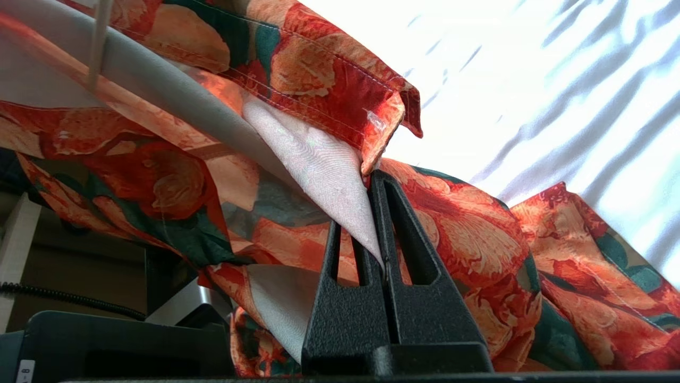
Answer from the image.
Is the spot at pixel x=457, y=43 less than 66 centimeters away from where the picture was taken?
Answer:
yes
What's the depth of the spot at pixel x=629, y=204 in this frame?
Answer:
24.0 centimeters
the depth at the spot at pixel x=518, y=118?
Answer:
31.5 centimeters
